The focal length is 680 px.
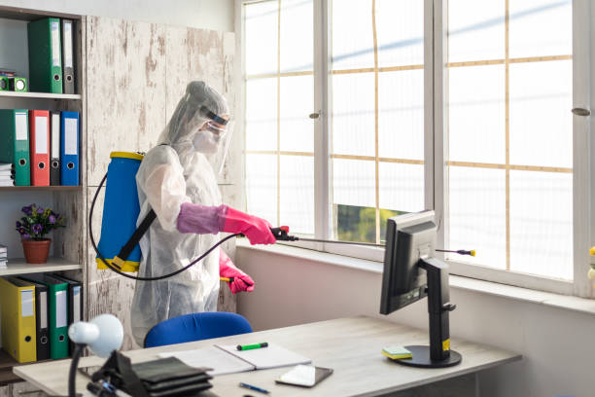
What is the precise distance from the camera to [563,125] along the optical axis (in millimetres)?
2439

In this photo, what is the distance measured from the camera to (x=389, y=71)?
3117 millimetres

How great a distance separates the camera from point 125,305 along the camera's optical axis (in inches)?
136

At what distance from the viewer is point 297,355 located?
2285 millimetres

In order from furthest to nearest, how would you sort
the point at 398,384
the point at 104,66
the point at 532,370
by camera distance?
1. the point at 104,66
2. the point at 532,370
3. the point at 398,384

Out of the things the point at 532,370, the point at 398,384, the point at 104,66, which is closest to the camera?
the point at 398,384

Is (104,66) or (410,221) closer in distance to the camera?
(410,221)

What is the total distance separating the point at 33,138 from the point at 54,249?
653 millimetres

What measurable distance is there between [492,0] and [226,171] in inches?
68.6

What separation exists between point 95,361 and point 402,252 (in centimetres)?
107

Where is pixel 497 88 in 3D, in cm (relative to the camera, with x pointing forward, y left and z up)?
(265, -78, 43)

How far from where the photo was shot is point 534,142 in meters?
2.54

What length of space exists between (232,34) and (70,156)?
1.15 metres

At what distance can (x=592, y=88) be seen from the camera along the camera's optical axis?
7.67 feet

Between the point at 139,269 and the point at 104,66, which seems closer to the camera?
the point at 139,269

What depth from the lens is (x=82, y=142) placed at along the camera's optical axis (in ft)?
10.8

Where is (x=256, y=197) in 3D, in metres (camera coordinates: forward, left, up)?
(3.94, 0.24, 0.01)

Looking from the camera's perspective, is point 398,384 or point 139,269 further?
point 139,269

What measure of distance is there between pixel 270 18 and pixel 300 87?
0.49m

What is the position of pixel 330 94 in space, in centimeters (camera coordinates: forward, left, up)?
(345, -17, 53)

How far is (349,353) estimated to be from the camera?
236 cm

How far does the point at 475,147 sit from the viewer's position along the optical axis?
9.00 feet

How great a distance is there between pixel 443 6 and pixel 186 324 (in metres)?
1.67
